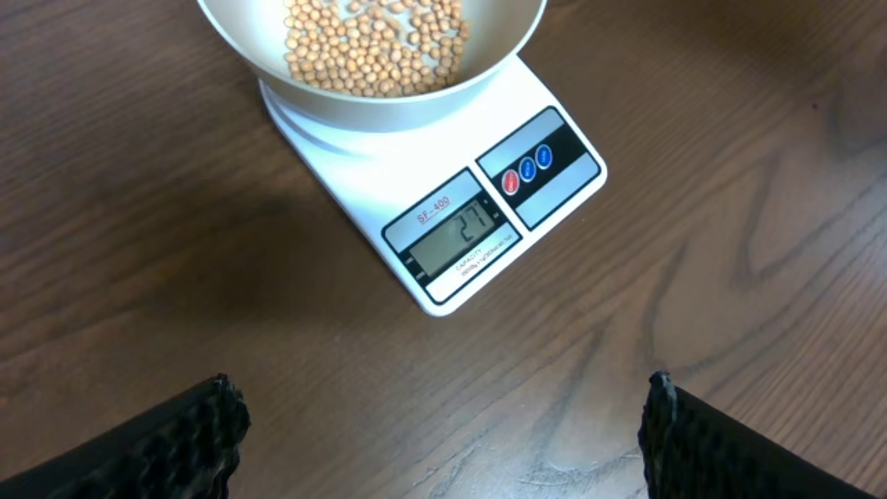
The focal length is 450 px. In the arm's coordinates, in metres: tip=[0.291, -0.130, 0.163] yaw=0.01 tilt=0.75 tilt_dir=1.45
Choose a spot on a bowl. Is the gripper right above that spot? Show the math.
Bowl: pixel (374, 111)
Where the gripper would land: (408, 390)
Error right in the picture ≈ -0.023 m
Error up in the picture ≈ 0.121 m
Picture right, in the arm's axes = (cos(yaw), sin(yaw)) = (cos(0.01), sin(0.01)) = (1.000, 0.010)
Picture up, in the arm's axes = (-sin(yaw), cos(yaw)) = (-0.010, 1.000)
Move = error right * picture right + error up * picture up = -0.023 * (1.000, 0.010) + 0.121 * (-0.010, 1.000) = (-0.024, 0.121) m
Goal = tip + move = (0.291, -0.130) + (-0.024, 0.121) = (0.267, -0.009) m
Length of the move = sqrt((-0.024)^2 + 0.121^2) = 0.123 m
Lined up (within 0.02 m)? 0.123 >= 0.02, so no
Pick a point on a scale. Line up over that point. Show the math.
Scale: pixel (416, 169)
Where the gripper would land: (408, 390)
Error right in the picture ≈ -0.001 m
Error up in the picture ≈ 0.128 m
Picture right, in the arm's axes = (cos(yaw), sin(yaw)) = (cos(0.01), sin(0.01)) = (1.000, 0.010)
Picture up, in the arm's axes = (-sin(yaw), cos(yaw)) = (-0.010, 1.000)
Move = error right * picture right + error up * picture up = -0.001 * (1.000, 0.010) + 0.128 * (-0.010, 1.000) = (-0.002, 0.128) m
Goal = tip + move = (0.291, -0.130) + (-0.002, 0.128) = (0.289, -0.002) m
Length of the move = sqrt((-0.002)^2 + 0.128^2) = 0.128 m
Lined up before moving (within 0.02 m)? 0.128 >= 0.02, so no
